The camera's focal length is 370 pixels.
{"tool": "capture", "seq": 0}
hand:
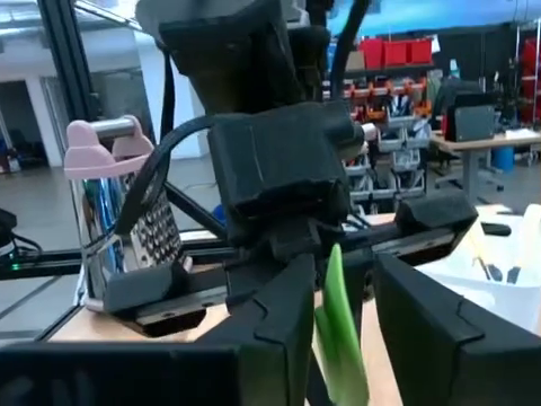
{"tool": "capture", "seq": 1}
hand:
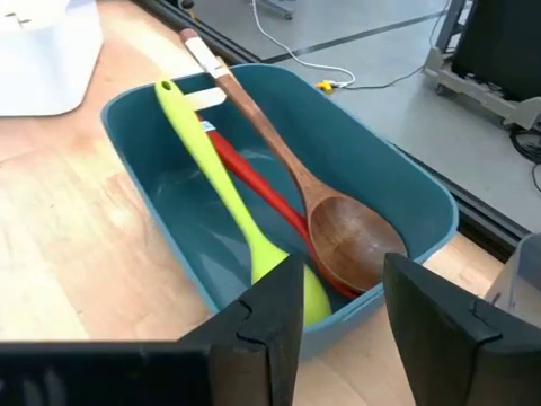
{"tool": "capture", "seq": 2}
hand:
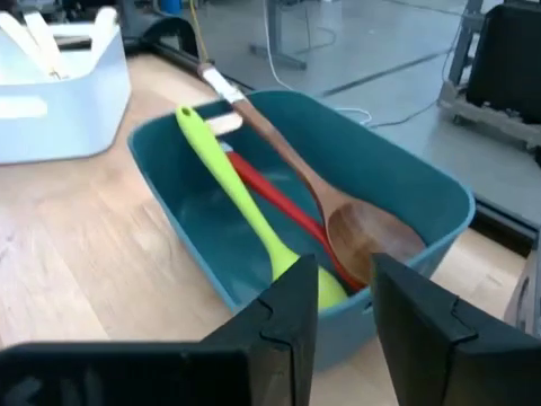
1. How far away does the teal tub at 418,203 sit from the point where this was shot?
0.230 meters.
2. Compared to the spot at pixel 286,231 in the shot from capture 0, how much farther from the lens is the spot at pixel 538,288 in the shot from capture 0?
0.129 meters.
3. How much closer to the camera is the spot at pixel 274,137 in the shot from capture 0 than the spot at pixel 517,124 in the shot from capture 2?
1.738 meters.
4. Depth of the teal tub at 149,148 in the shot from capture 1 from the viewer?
0.275 meters.
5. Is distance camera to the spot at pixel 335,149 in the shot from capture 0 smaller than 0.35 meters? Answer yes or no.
Yes.
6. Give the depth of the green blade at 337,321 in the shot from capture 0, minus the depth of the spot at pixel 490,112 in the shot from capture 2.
-1.878 meters.
